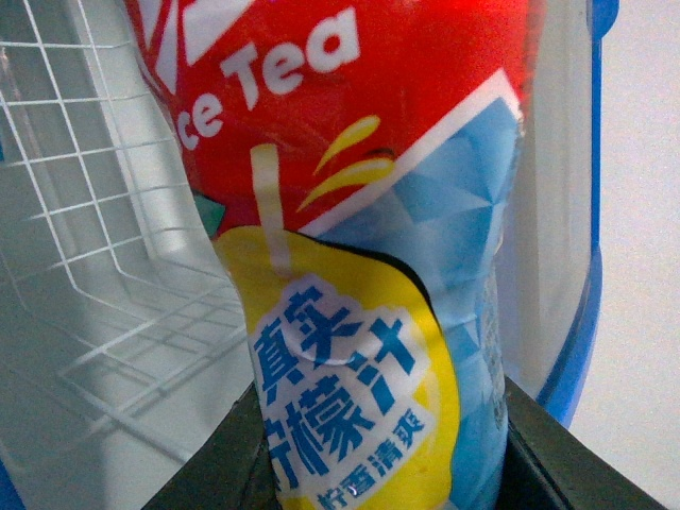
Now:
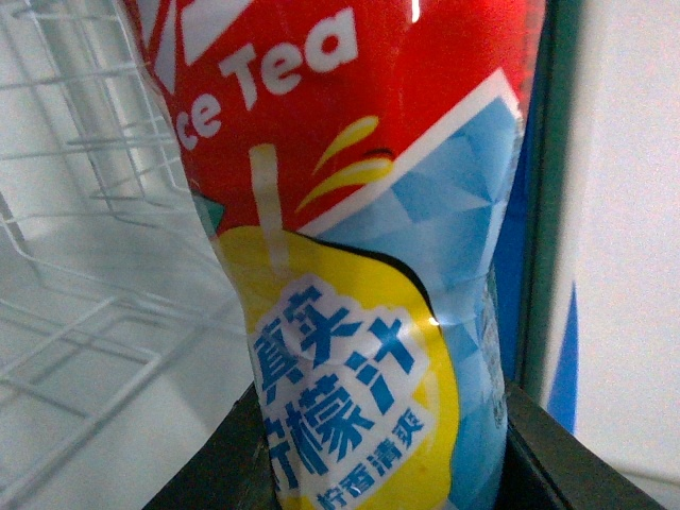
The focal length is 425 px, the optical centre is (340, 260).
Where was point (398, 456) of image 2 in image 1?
moved
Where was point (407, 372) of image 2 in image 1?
moved
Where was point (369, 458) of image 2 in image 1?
moved
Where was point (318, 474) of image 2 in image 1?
moved
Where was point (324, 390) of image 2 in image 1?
moved
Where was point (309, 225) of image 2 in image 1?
moved
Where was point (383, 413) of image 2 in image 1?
moved
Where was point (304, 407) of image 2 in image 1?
moved
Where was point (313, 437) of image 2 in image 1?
moved
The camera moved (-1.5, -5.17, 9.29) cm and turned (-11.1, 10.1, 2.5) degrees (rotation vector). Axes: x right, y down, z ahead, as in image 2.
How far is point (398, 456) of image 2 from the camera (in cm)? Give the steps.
Same point in image 1: it moved, so can't triangulate
Depth ~ 6.3 cm
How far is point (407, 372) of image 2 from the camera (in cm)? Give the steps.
Same point in image 1: it moved, so can't triangulate
Depth ~ 6.2 cm
